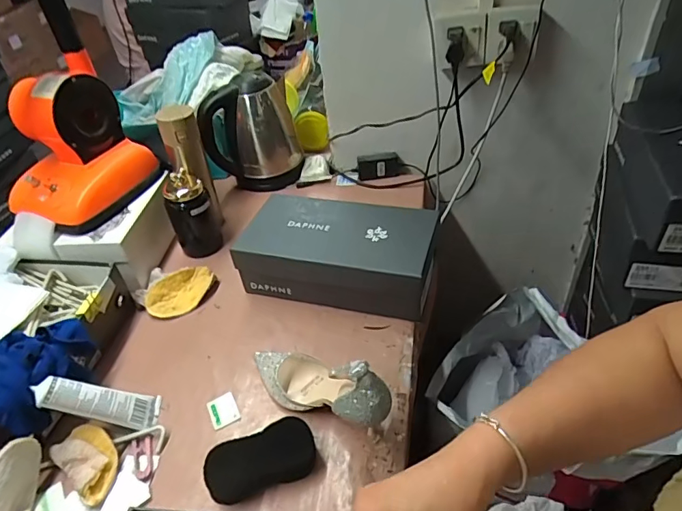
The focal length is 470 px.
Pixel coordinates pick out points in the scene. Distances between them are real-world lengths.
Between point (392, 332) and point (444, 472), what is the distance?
39.2 centimetres

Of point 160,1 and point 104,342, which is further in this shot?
point 160,1

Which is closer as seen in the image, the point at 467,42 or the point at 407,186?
the point at 467,42

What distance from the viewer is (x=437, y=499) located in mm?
291

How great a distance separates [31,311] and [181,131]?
0.36 m

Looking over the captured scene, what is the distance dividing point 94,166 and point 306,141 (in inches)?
17.99

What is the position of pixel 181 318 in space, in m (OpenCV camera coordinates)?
(-0.257, 0.101, 0.759)

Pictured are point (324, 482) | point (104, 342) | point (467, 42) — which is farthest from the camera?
point (467, 42)

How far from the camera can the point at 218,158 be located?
3.087ft

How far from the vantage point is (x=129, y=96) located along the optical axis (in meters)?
1.05

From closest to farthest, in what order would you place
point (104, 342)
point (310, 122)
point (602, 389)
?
point (602, 389), point (104, 342), point (310, 122)

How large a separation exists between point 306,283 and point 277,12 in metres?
0.78

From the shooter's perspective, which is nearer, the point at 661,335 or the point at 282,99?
the point at 661,335

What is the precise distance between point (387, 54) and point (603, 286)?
1.940 feet

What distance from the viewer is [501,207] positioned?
105.1cm

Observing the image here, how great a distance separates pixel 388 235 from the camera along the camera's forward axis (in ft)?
2.33

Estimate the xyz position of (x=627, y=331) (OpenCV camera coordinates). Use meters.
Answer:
(0.228, 0.061, 0.378)

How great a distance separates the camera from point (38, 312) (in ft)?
2.32

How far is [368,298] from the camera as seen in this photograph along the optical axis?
0.69 m

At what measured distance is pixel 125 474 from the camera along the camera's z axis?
56.8 centimetres

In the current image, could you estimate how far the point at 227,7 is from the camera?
1.09 m

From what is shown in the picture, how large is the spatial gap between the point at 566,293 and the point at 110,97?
110.4cm

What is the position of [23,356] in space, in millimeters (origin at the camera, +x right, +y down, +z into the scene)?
(-384, 122, 571)
